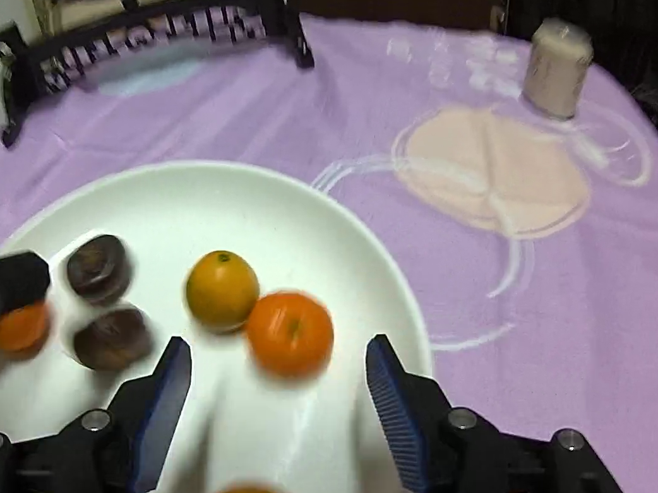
Prompt: Turning the image 90 degrees clockwise, in which half would the pale cup land, bottom or top?
[a] top [b] bottom
Response: [b]

Prompt: If a robot that mixes up left and right were told to grab the one on the right in this view, which of the pale cup or the orange mandarin at column 290, row 333 would it grab?
[a] the pale cup [b] the orange mandarin
Response: [b]

Prompt: If both were identical tools, which would look larger to this wrist camera, the orange mandarin at column 290, row 333 or the pale cup?
[a] the pale cup [b] the orange mandarin
Response: [b]

